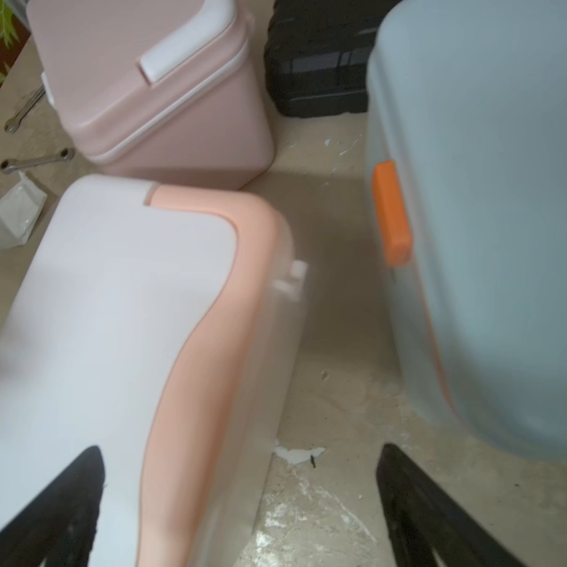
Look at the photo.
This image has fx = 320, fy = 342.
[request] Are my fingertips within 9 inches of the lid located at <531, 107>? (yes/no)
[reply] Yes.
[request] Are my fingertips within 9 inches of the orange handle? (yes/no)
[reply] Yes.
